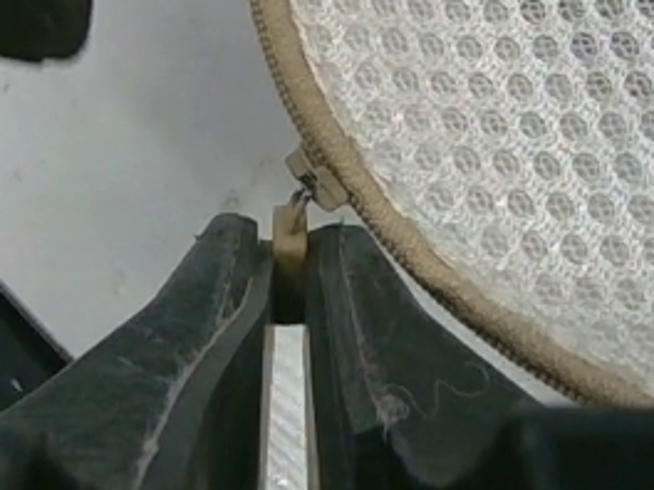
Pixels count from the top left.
What's the as-the-crow-flies distance from the point at (370, 256) to the point at (85, 226) in millimetres?
Answer: 183 millimetres
What's the as-the-crow-flies distance from the point at (583, 82) to the point at (60, 347) in millimetres?
Answer: 189 millimetres
What's the as-the-crow-flies distance from the point at (6, 139) to the point at (362, 379) in millimetres?
Answer: 244 millimetres
What's the range from the camera to the point at (442, 142) in millimetres?
Answer: 139 millimetres
Work out how far the point at (362, 379) is from the camera's viewpoint. Use millimetres.
Answer: 92 millimetres
What's the camera depth reading for the point at (583, 82) in millimetres?
Answer: 142 millimetres
